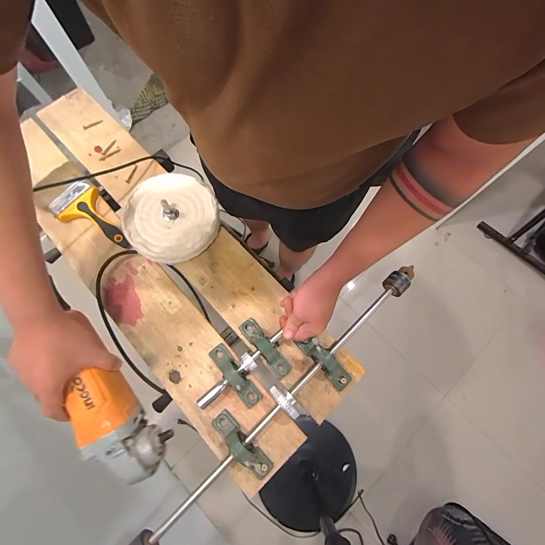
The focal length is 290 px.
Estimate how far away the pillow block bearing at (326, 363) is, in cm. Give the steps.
Edge pixels: (299, 341), (343, 389)
Real span ≈ 11.6 cm
Span in the image = √((343 − 299)² + (389 − 341)²) = 65 px
Distance from the camera = focal length × real span / span in the image = 290 × 11.6 / 65 = 51.8 cm
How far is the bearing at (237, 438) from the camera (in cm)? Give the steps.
Edge pixels: (216, 417), (266, 475)
Real span ≈ 12.7 cm
Span in the image = √((266 − 216)² + (475 − 417)²) = 77 px
Distance from the camera = focal length × real span / span in the image = 290 × 12.7 / 77 = 47.8 cm
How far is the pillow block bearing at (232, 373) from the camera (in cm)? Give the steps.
Edge pixels: (214, 348), (256, 403)
Real span ≈ 12.3 cm
Span in the image = √((256 − 214)² + (403 − 348)²) = 69 px
Distance from the camera = focal length × real span / span in the image = 290 × 12.3 / 69 = 51.7 cm
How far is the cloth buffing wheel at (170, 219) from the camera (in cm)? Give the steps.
Edge pixels: (120, 218), (219, 218)
Real span ≈ 20.3 cm
Span in the image = 219 − 120 = 99 px
Distance from the camera = focal length × real span / span in the image = 290 × 20.3 / 99 = 59.5 cm
